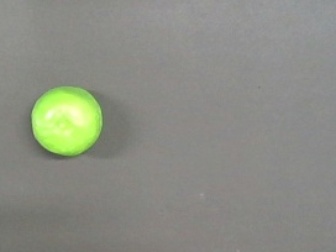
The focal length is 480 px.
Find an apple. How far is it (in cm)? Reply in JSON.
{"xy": [67, 120], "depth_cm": 50.2}
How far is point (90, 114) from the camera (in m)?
0.51
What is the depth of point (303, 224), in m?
0.60
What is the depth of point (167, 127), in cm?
57.3
